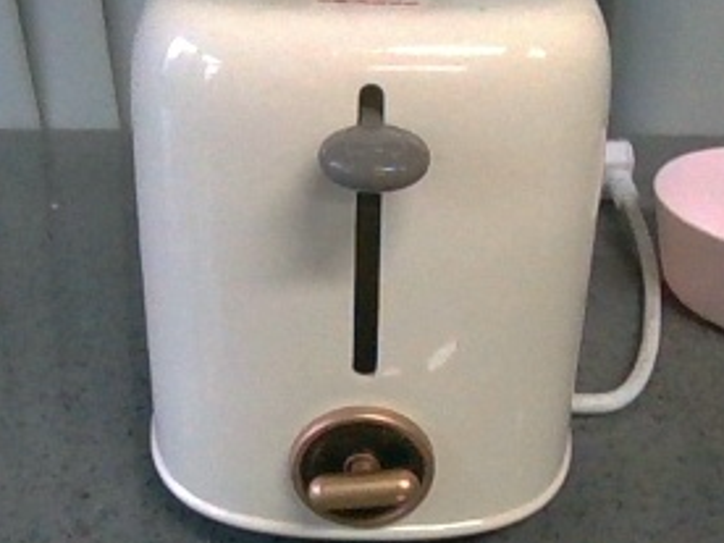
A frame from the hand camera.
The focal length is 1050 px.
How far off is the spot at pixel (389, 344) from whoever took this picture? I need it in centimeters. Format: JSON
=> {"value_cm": 26.8}
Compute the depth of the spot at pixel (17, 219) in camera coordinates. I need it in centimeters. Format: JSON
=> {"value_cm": 51.6}
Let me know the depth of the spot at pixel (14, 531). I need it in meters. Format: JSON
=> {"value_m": 0.316}
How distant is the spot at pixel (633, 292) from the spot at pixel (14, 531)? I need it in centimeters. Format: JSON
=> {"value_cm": 27.4}
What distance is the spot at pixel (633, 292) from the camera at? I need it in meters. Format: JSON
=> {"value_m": 0.457}
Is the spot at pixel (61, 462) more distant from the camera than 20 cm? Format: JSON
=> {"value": true}
